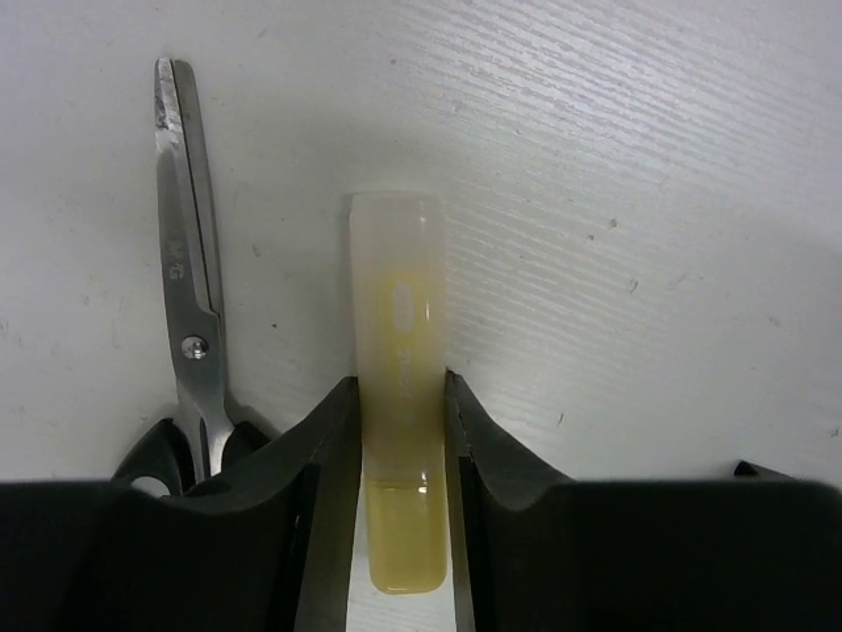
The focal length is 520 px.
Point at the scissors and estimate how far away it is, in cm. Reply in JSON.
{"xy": [188, 448], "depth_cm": 15.3}
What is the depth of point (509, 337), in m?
0.15
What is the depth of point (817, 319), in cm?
14.9
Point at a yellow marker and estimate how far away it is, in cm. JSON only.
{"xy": [396, 227], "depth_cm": 13.0}
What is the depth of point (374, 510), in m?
0.15
